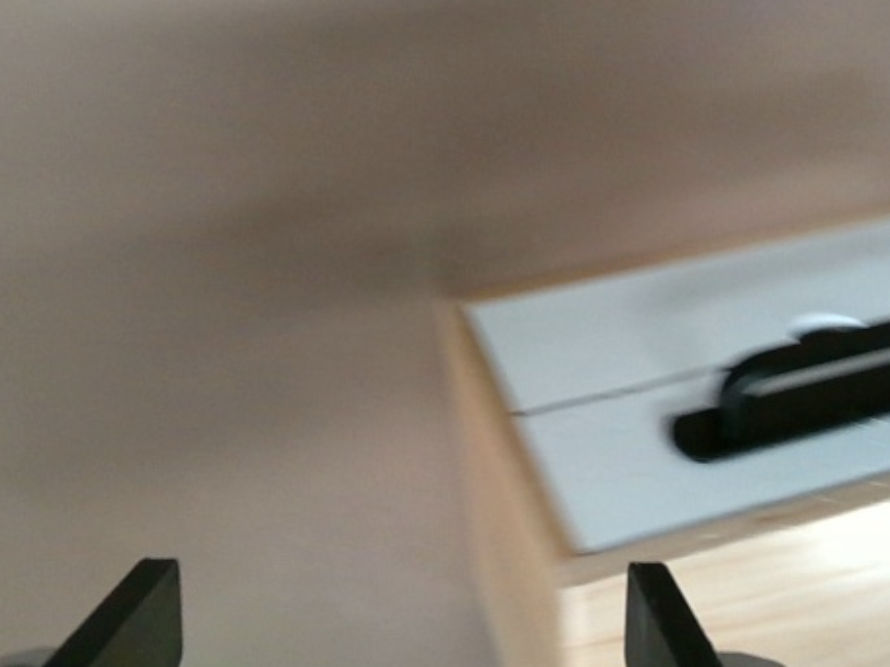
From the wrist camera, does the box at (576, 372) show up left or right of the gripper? right
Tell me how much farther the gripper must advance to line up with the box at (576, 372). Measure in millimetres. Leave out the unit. 207
